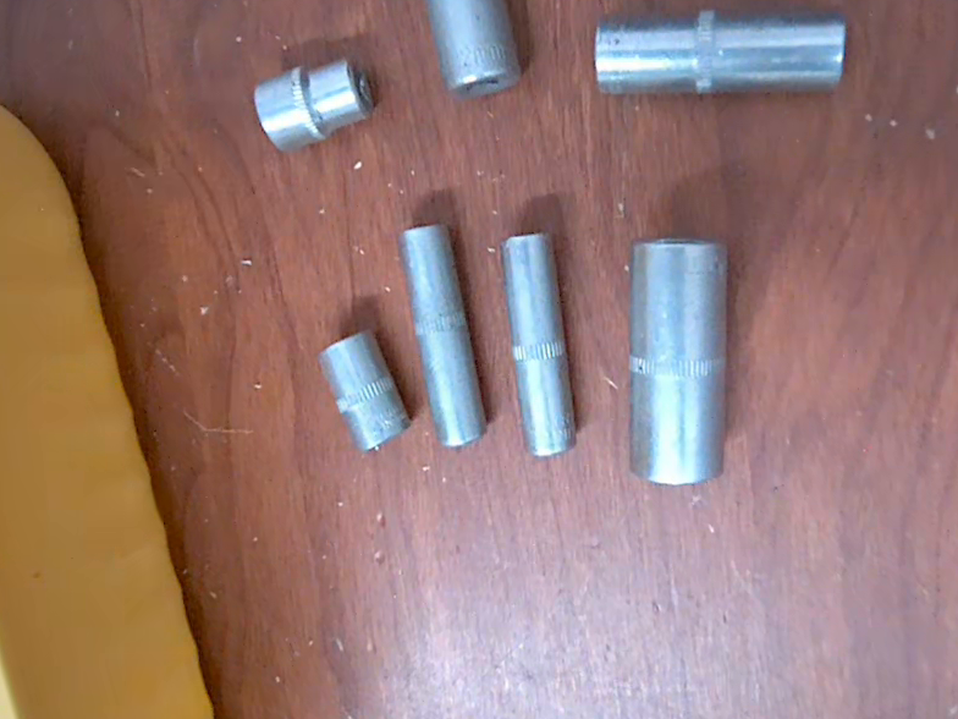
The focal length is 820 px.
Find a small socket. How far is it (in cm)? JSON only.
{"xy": [313, 102], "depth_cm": 18.1}
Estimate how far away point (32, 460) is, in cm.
17.4
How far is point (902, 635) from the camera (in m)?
0.174
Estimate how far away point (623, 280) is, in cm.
18.0
